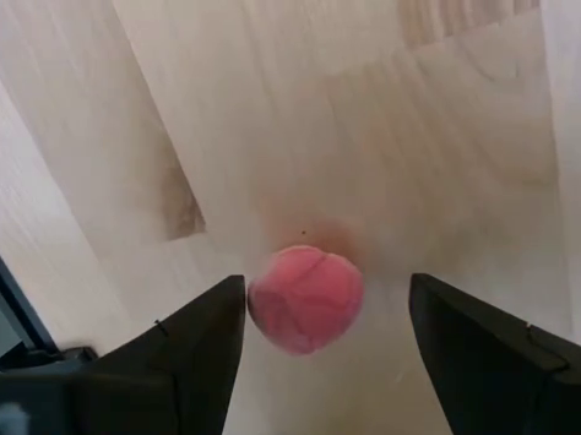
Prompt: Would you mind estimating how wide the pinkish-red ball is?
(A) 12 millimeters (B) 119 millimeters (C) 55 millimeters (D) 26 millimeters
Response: D

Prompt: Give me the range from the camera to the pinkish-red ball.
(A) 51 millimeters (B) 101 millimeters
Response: B

